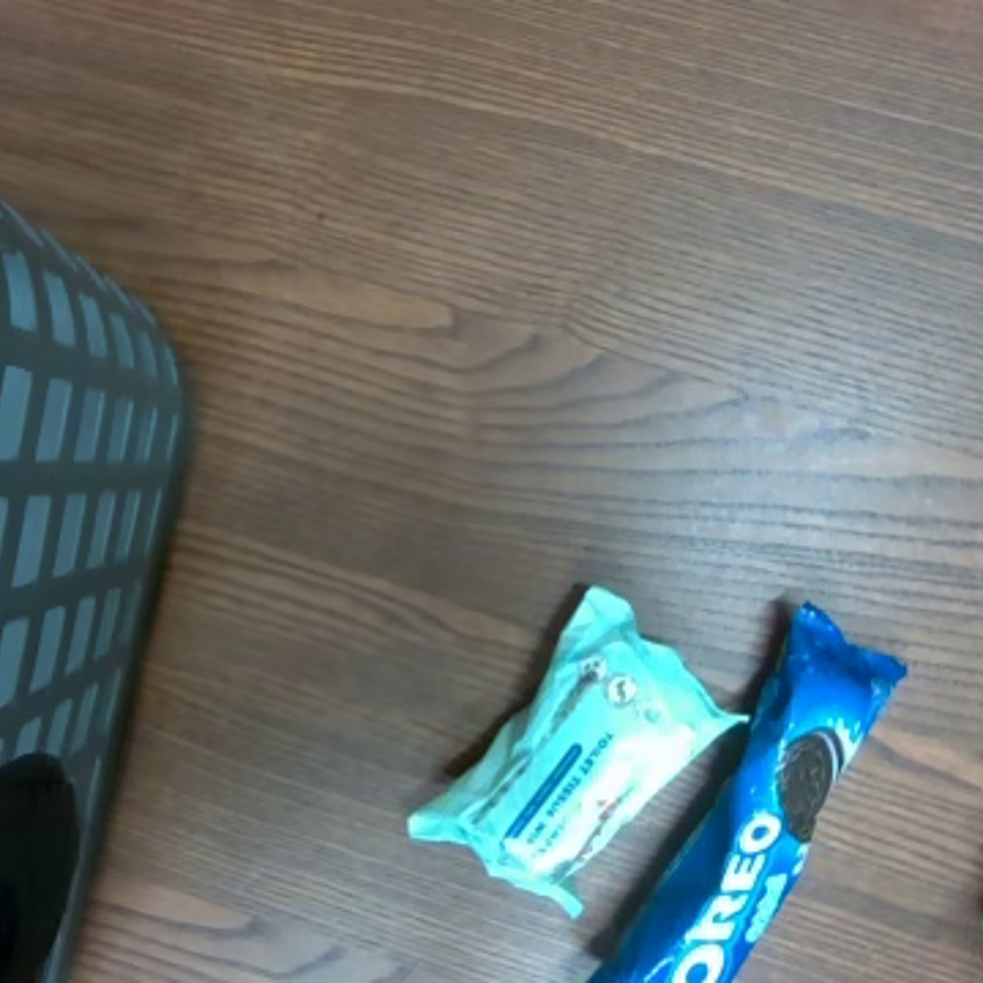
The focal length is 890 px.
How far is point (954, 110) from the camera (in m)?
0.38
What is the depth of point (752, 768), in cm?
35.0
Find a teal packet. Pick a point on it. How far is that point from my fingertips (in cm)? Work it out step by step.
Where the fingertips would meet: pixel (523, 808), depth ≈ 9.5 cm
Teal packet: pixel (621, 719), depth ≈ 35.7 cm
Ahead = object depth - fingertip depth = 35.7 - 9.5 = 26.2 cm
Right of the fingertips ≈ 3.7 cm
Down from the fingertips ≈ 5.7 cm
Total distance = sqrt(ahead^2 + right^2 + down^2) = sqrt(26.2^2 + 3.7^2 + 5.7^2) = 27.1 cm
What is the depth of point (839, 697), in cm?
35.3
